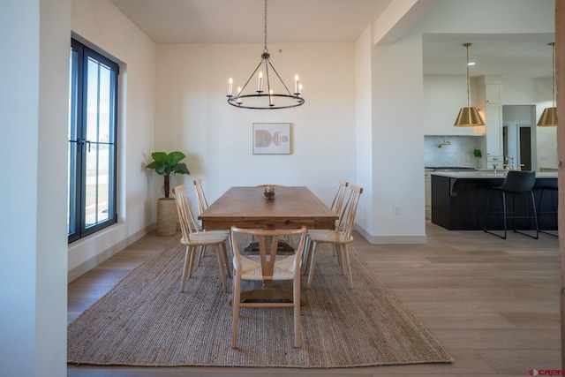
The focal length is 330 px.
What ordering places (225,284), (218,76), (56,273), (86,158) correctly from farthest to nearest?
(218,76) → (86,158) → (225,284) → (56,273)

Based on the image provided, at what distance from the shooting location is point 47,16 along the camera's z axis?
1.20 metres

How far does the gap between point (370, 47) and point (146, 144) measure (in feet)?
11.6

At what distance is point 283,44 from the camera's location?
529 cm

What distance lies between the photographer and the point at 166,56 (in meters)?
5.28

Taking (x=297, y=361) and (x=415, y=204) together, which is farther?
(x=415, y=204)

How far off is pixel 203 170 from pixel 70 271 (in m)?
2.62

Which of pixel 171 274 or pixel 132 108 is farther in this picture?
pixel 132 108

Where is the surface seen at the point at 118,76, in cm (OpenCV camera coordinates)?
(-212, -145, 426)

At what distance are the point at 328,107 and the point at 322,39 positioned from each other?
1034 mm

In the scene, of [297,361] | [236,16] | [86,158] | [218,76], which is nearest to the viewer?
[297,361]

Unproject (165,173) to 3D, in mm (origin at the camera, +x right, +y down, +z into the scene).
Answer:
(-1823, -234, 5121)

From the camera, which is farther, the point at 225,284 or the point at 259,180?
the point at 259,180

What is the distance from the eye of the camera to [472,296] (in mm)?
2725

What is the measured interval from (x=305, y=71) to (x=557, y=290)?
4.22 metres

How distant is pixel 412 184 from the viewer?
4484 millimetres

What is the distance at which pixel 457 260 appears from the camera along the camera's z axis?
3756mm

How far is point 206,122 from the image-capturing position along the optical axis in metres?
5.32

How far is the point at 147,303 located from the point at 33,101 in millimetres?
1847

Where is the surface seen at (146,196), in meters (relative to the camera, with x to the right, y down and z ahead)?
(-2.08, 0.12, 5.02)

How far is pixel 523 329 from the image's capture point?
2.17 m

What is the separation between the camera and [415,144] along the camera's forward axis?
4449 mm

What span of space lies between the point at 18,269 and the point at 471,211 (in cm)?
584
